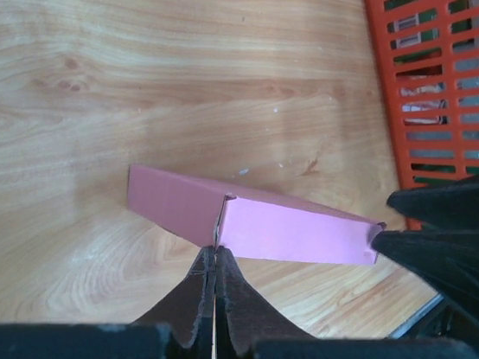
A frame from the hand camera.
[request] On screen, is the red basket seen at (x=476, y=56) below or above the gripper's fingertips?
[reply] Above.
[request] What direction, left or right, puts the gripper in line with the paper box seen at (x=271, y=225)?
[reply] right
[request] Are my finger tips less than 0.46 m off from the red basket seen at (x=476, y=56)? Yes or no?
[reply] Yes.
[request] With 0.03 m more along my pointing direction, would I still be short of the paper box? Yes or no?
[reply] No.
